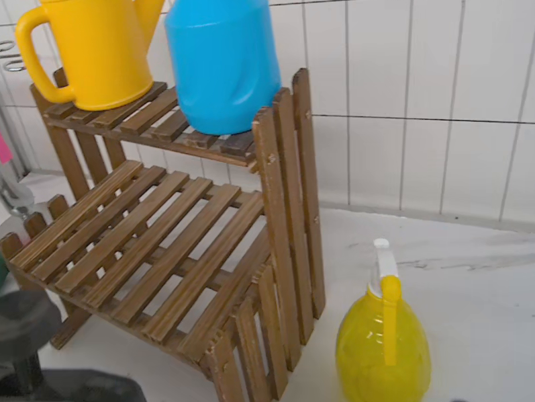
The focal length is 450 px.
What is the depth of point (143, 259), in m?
0.476
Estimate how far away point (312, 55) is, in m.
0.649
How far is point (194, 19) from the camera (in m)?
0.353
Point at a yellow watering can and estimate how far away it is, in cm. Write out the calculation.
Location: (102, 25)
Endpoints: (19, 20), (149, 44)
Size in pixels = sqrt((149 - 19)^2 + (44 - 20)^2) = 132 px
Actual size ≈ 13.2 cm
Depth = focal length * actual size / size in pixels = 450 * 13.2 / 132 = 45.0 cm
